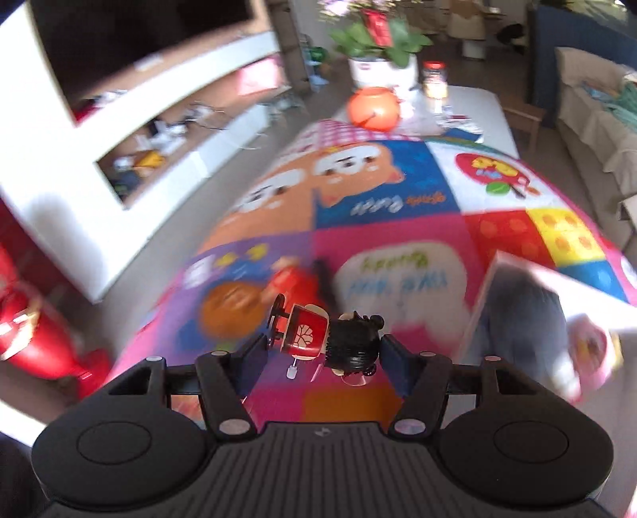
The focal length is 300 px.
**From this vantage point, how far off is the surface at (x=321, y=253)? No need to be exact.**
approximately 34cm

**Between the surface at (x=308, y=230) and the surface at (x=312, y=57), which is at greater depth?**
the surface at (x=312, y=57)

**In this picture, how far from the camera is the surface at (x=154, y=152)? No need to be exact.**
approximately 143cm

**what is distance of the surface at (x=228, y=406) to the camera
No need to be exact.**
approximately 6cm

